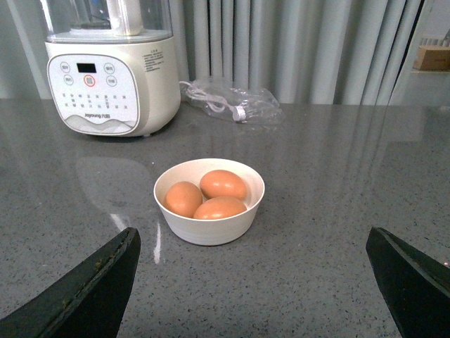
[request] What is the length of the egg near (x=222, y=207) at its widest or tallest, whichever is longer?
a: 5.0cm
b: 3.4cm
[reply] a
